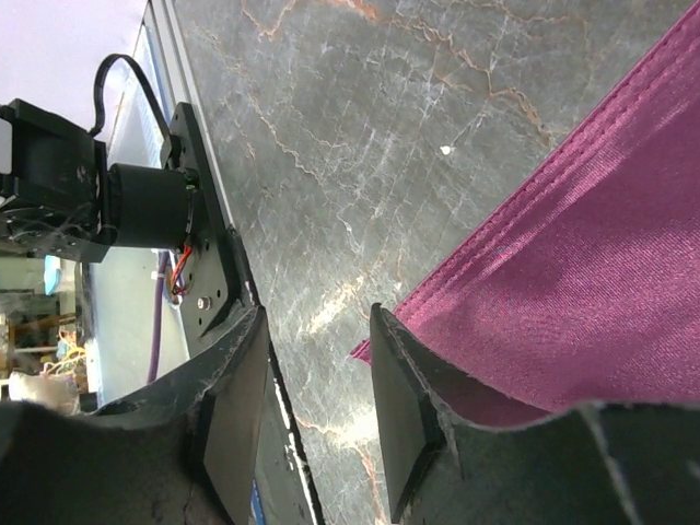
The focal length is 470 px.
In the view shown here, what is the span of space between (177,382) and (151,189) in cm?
28.1

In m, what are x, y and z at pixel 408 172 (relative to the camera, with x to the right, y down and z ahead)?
(0.024, -0.038, 0.200)

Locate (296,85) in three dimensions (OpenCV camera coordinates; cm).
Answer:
(-3.1, -10.1, 27.0)

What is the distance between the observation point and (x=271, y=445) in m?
0.280

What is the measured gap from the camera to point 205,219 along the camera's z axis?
13.56 inches

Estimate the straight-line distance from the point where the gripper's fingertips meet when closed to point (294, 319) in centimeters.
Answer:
12.0

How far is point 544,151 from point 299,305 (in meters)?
0.154

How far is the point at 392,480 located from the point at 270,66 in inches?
10.38

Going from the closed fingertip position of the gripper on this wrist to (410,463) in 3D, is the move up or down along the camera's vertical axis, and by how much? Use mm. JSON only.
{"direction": "down", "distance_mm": 18}

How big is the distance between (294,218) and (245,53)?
13.9 cm

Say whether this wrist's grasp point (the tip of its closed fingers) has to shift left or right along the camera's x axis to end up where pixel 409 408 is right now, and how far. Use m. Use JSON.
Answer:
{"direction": "right", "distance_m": 0.021}

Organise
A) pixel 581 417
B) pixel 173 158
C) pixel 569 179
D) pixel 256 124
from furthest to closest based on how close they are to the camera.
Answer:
pixel 173 158, pixel 256 124, pixel 569 179, pixel 581 417

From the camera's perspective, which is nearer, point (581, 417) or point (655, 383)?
point (581, 417)

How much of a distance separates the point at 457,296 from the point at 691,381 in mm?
70

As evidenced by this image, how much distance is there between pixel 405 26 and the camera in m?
0.203

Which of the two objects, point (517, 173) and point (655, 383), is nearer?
point (655, 383)

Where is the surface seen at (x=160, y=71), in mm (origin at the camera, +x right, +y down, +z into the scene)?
(-200, -201, 484)

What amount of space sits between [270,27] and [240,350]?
258 millimetres

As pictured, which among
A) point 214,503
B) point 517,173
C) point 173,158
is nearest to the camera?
point 214,503

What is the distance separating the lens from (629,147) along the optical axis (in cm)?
12.5

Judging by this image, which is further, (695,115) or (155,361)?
(155,361)

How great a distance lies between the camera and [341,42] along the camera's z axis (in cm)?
23.8

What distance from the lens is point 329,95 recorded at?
0.804 feet

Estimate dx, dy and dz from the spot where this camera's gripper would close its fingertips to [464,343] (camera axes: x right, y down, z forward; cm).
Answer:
(5.0, 1.1, 1.8)

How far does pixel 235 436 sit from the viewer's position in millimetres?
92

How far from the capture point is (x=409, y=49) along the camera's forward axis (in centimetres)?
20.1

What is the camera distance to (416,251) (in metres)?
0.195
